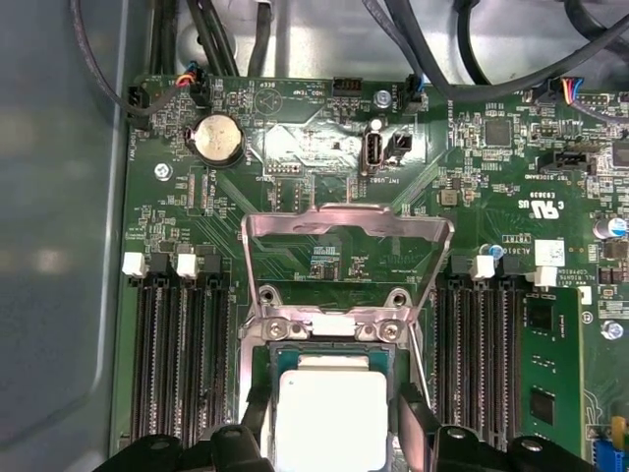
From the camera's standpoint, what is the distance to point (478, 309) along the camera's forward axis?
16.1cm

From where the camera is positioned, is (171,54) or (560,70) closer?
(560,70)

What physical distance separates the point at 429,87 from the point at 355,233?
0.244 ft

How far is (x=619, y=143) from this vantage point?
0.565 ft

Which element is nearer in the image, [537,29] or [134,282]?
[134,282]

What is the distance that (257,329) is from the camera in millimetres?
160

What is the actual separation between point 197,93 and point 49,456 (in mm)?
140

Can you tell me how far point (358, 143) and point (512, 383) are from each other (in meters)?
0.119

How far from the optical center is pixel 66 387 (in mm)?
133

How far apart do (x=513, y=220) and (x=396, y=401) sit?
92 millimetres

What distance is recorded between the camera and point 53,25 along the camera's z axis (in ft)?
0.394

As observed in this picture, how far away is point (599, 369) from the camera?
0.165m

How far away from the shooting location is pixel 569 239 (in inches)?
6.66

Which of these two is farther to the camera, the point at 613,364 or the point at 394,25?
the point at 613,364

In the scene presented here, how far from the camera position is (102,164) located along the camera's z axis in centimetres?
15.3

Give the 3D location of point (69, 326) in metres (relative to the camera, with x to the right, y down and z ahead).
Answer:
(-0.084, 0.030, 0.134)

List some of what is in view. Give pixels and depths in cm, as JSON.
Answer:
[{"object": "circuit board", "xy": [178, 197], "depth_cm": 16.7}]

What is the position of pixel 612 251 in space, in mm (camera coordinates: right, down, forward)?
(130, 5, 167)
